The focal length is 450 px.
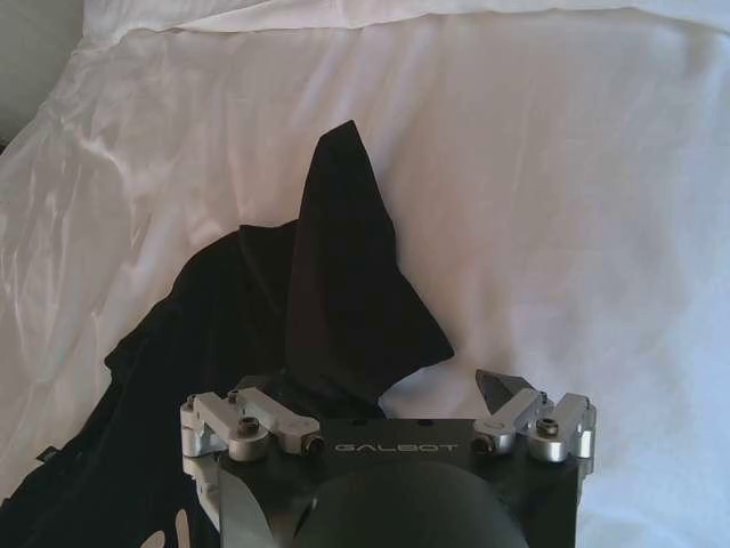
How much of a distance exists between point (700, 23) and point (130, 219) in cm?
57.7

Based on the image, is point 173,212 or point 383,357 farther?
point 173,212

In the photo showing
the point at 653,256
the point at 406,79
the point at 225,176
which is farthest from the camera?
the point at 225,176

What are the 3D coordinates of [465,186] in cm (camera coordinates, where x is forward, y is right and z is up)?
(26.0, 6.1, 5.3)

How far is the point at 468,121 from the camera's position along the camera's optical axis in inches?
10.82

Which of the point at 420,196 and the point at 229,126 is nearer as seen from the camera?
the point at 420,196

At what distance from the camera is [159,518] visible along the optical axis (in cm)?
32.0

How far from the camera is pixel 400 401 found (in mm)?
243

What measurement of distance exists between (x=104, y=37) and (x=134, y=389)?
1008mm

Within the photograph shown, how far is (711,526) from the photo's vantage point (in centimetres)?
16.5

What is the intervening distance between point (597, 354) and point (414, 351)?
0.291 ft

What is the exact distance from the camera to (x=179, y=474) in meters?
0.323

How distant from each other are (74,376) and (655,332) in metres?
0.514

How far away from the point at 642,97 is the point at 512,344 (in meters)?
0.136

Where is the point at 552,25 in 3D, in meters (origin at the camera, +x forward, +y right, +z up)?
(0.256, 0.111, 0.146)

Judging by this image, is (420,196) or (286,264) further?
(286,264)

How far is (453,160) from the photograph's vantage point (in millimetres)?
272

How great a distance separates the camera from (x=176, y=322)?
380 mm

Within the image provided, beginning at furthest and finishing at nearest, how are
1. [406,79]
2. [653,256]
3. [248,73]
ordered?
1. [248,73]
2. [406,79]
3. [653,256]

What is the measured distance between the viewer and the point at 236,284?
36.1cm

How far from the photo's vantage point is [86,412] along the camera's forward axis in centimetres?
43.1

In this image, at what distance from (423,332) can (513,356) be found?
0.050m

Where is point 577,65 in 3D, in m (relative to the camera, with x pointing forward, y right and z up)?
(0.240, 0.118, 0.114)
